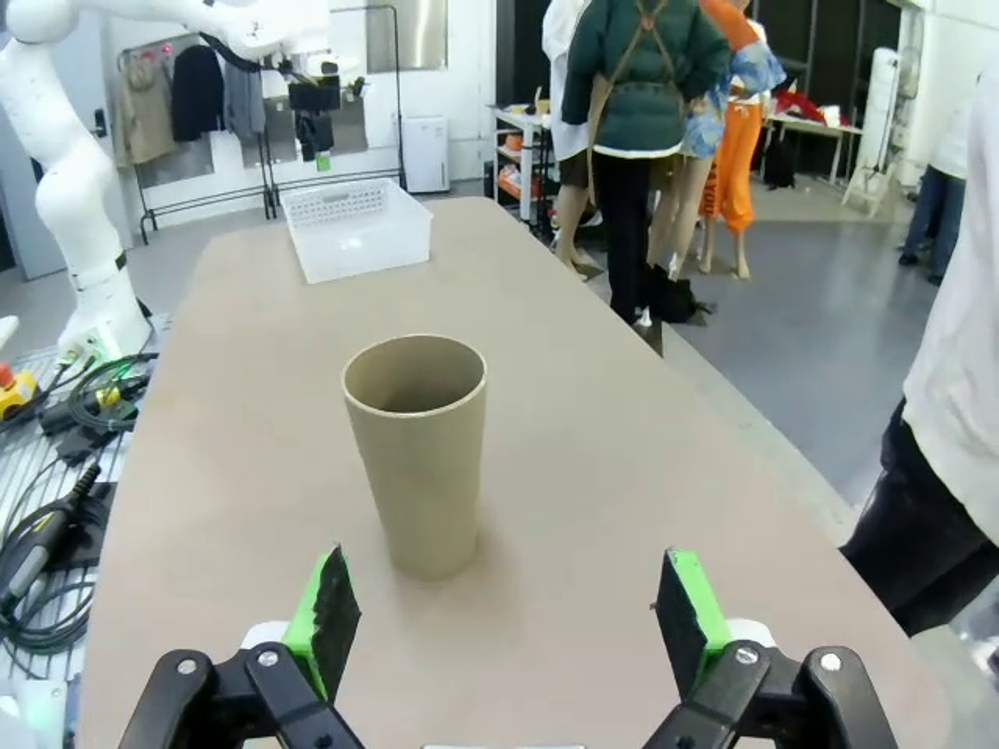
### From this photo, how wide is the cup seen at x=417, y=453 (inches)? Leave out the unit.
2.8

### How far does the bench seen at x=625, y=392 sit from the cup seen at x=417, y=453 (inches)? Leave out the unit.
12.6

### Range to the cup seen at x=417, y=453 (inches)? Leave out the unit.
12.1

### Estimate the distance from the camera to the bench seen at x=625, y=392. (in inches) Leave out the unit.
22.7

